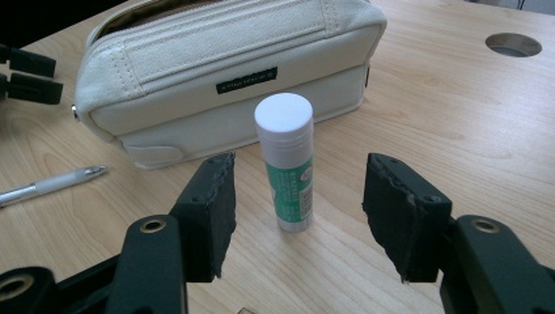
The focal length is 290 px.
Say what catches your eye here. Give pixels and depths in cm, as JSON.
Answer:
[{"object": "upright white-capped glue stick", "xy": [288, 170], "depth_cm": 14.0}, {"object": "silver pen", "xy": [49, 185], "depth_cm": 22.7}, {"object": "open cream pencil case", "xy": [229, 72], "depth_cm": 16.8}]

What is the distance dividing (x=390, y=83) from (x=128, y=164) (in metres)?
0.25

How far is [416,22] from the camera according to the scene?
1.139 ft

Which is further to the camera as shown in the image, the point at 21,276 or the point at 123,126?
the point at 123,126

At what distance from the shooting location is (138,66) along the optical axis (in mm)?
156

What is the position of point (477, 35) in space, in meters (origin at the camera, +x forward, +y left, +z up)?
(0.316, -0.224, 0.135)

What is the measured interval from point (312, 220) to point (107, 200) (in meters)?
0.16

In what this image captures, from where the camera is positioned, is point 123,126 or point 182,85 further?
point 123,126

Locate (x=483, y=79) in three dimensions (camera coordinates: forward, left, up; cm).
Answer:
(26.9, -19.7, 7.4)

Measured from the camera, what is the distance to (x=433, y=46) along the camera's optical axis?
31.1cm

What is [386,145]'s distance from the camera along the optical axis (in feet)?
0.75

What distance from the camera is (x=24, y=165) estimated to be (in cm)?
25.7

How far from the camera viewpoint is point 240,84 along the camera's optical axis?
0.18m

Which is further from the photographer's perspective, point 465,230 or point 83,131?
point 83,131

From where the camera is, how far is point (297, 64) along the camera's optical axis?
0.602 feet

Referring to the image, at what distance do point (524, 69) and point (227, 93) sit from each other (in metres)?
0.29

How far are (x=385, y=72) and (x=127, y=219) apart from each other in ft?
0.89

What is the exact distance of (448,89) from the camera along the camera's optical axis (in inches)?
10.39
